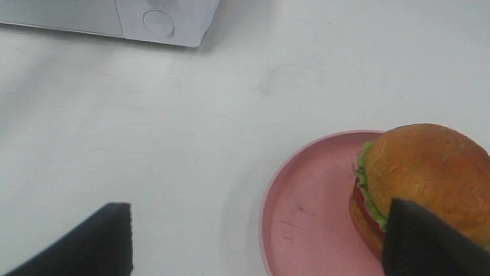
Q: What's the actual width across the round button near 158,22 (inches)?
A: 1.4 in
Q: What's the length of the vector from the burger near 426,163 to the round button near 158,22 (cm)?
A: 33.3 cm
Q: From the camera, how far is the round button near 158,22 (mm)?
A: 511 mm
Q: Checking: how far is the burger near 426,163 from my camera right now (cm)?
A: 32.2 cm
